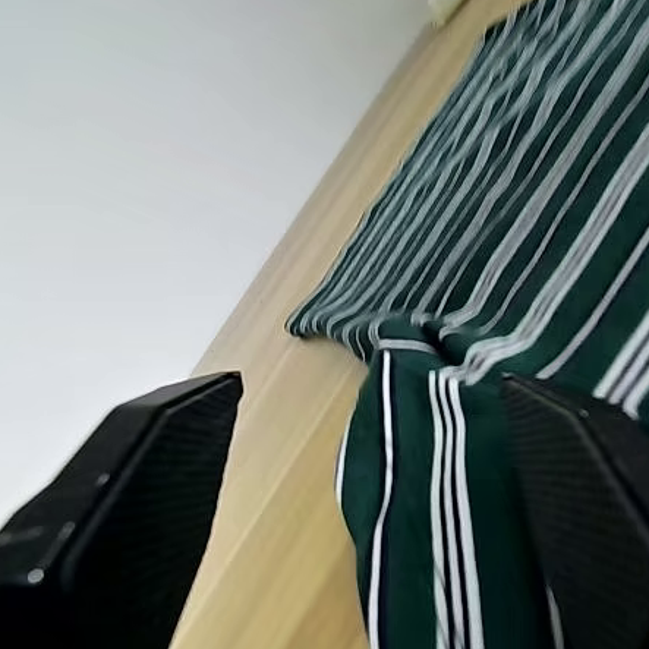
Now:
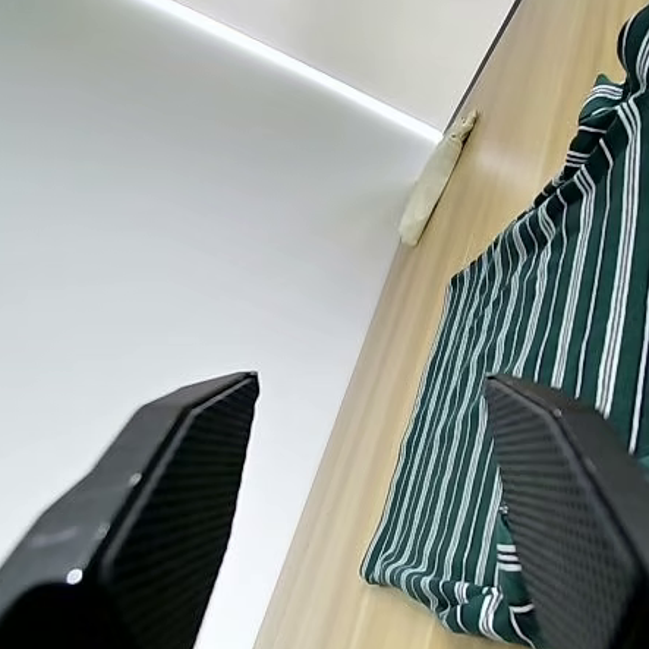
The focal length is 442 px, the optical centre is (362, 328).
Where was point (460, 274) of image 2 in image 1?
[501, 21]
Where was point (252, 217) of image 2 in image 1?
out of view
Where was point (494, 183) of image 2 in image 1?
out of view
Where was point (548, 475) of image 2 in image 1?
on the gripper
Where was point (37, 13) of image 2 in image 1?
out of view
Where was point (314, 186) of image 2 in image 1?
out of view
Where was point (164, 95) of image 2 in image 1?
out of view
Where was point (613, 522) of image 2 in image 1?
on the gripper
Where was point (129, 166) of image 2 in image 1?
out of view
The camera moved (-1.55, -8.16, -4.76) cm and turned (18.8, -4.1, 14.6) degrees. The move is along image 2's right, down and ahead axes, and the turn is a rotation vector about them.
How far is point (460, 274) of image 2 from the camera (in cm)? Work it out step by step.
In image 1: (501, 21)
Lens distortion: small
With the camera's turn undone = (501, 21) rotated by (-18.8, 4.1, -14.6) degrees = (457, 173)
Disparity in y = 173 - 274 = -101 px
Pixels from centre = 173 - 328 = -155 px
Depth = (focal length * move down - pixels from centre * move ahead) / disparity = (442 * (-8.16) - (-155) * (-4.76)) / (-101) = (-3606.72 - 737.8) / (-101) = -4344.52 / (-101) = 43.0 cm
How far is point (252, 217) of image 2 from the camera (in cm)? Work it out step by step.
In image 1: out of view, so can't triangulate
Depth by eye ~ 79.6 cm
